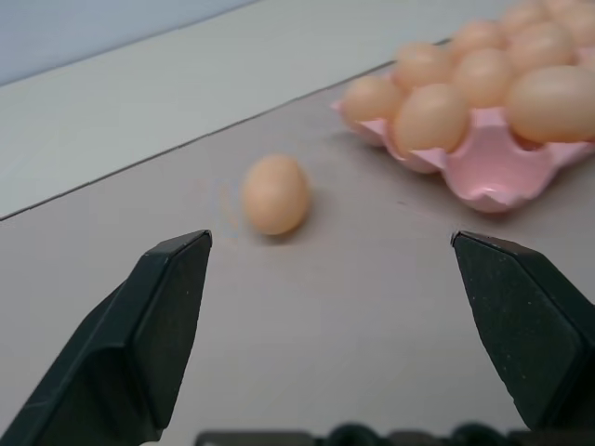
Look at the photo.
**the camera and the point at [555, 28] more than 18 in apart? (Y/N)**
N

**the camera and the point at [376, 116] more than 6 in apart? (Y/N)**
Y

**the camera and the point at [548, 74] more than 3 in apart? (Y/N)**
Y

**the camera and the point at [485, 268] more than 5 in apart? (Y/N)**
N

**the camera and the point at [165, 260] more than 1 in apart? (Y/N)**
Y

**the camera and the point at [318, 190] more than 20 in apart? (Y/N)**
N

